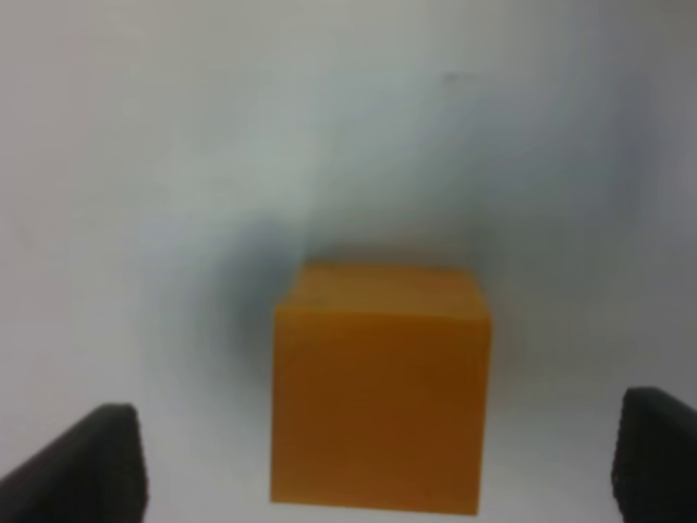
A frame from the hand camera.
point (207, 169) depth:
15.4 cm.
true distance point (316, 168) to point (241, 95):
2.3 cm.
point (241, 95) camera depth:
15.0 cm.
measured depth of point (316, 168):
15.3 cm.
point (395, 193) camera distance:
15.3 cm.
